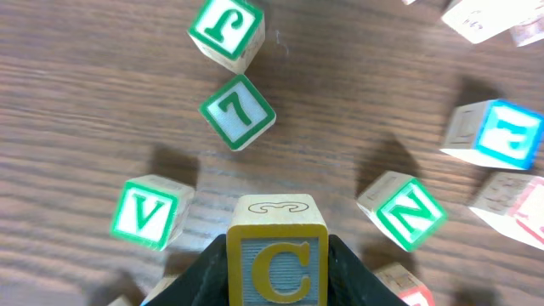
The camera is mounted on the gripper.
The depth of the spot at pixel column 246, row 60 is 6.2 inches.
The Euclidean distance from the spot at pixel column 364, row 168 to the spot at pixel column 246, row 60 measures 3.8 inches.
The camera is separated from the spot at pixel column 235, row 100 by 5.6 inches.
Between the spot at pixel column 383, row 210 and the spot at pixel column 444, row 136, the nearer to the camera turns out to be the spot at pixel column 383, row 210.
Along the camera's viewing axis, the spot at pixel column 52, row 233 is 6.8 inches out.
A straight line from the spot at pixel column 444, row 136 to the spot at pixel column 52, row 233 would be 10.0 inches long.
The distance between the lens and the spot at pixel column 364, row 168 is 6.8 inches.
The scene depth at the spot at pixel column 193, row 165 is 6.8 inches.
